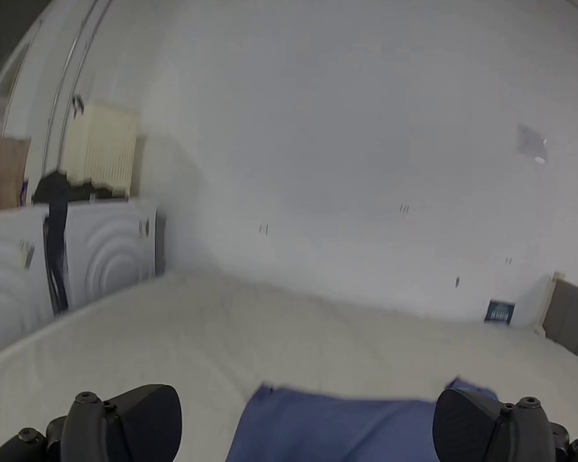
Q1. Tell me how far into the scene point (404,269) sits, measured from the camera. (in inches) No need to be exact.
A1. 43 inches

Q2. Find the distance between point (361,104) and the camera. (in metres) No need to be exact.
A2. 1.08 metres

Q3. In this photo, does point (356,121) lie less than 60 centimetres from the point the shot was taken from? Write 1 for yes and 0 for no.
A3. 0

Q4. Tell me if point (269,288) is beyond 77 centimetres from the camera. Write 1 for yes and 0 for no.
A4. 1

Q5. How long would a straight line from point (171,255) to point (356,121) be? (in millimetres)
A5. 1234 millimetres

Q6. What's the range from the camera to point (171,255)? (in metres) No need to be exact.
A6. 1.41 metres

